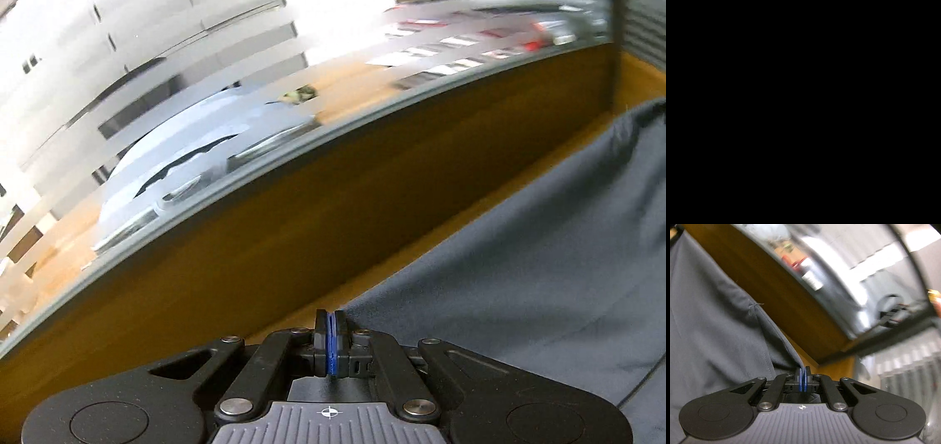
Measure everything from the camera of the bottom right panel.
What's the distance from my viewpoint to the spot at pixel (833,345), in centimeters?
29.4 centimeters.
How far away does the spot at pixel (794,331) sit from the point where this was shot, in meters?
0.315 meters.
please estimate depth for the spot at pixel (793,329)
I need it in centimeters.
31.2 centimeters.
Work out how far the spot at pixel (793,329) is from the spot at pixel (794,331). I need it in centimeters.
0.7 centimeters.
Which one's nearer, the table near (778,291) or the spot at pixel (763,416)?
The spot at pixel (763,416).
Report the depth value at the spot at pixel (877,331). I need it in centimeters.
22.5 centimeters.
